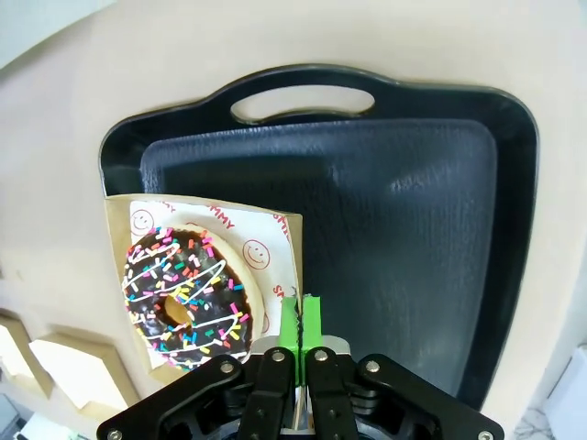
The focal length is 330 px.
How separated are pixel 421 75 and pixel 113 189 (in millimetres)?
219

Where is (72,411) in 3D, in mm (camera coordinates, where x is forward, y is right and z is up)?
(401, -373, -304)

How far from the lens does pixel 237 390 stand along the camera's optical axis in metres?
0.093

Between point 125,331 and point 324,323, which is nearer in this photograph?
point 324,323

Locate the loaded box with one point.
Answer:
(294, 243)

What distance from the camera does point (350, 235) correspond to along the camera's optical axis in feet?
0.717

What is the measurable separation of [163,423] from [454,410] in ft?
0.256

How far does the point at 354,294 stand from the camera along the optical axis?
0.233m

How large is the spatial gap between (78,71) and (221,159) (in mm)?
147

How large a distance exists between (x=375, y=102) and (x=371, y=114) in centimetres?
1.0

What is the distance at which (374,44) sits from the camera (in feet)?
0.573

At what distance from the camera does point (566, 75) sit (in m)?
0.156

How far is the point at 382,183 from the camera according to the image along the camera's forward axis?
204 millimetres

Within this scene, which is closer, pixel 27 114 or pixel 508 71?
pixel 508 71

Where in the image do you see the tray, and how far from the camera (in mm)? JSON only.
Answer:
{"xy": [414, 229], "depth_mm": 211}

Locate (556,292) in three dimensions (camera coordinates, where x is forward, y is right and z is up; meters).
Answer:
(0.212, 0.213, -0.054)

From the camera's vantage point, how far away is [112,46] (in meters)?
0.193

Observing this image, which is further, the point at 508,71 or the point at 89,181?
the point at 89,181

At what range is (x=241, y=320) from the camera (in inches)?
6.17
